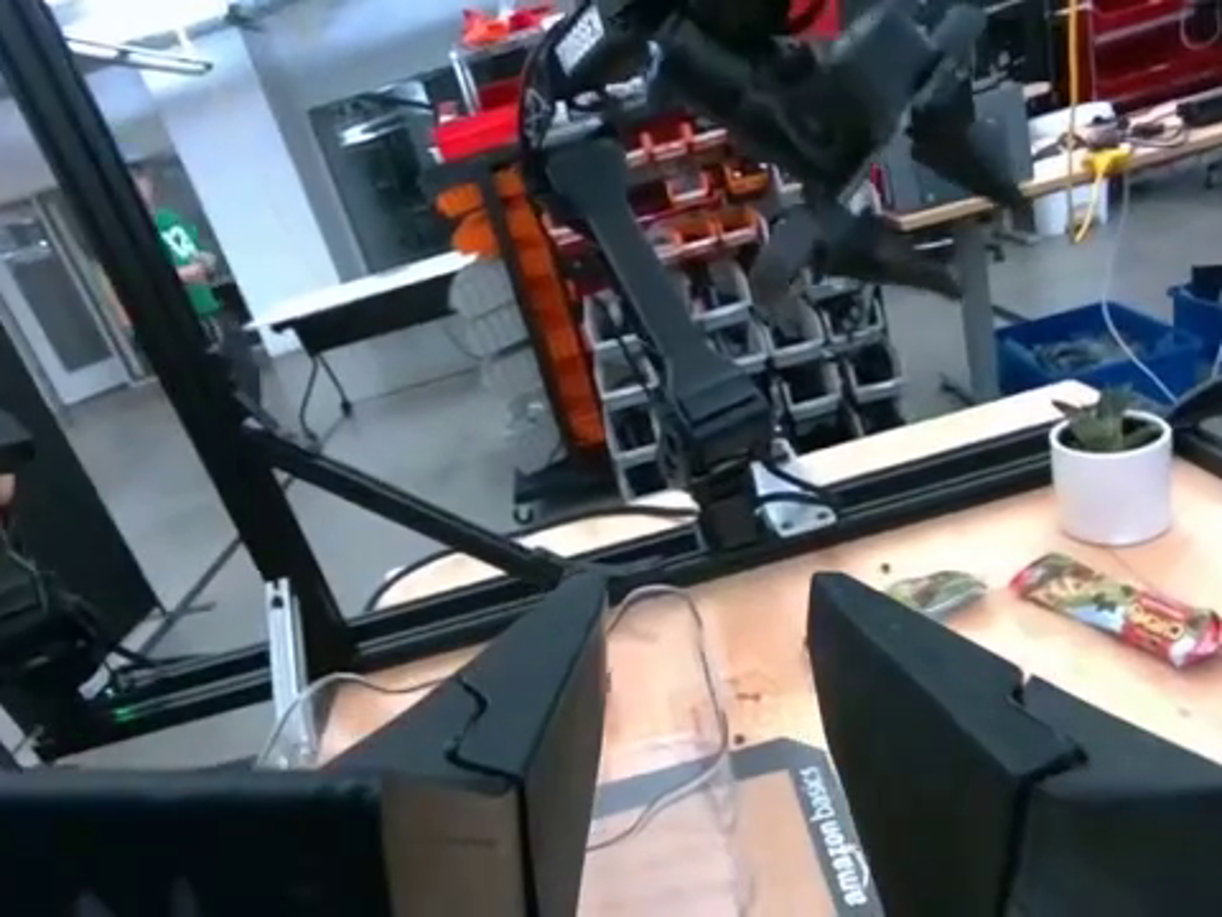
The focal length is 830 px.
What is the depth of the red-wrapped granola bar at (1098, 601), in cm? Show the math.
Actual size ≈ 12.3 cm
Edges: (1023, 573), (1220, 648)
Apparent size = √((1220 - 1023)² + (648 - 573)²) = 211 px
Distance = focal length × actual size / apparent size = 830 × 12.3 / 211 = 48.4 cm
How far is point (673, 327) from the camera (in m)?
0.66
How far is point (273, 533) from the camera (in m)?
0.65
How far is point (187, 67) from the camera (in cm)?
444.8
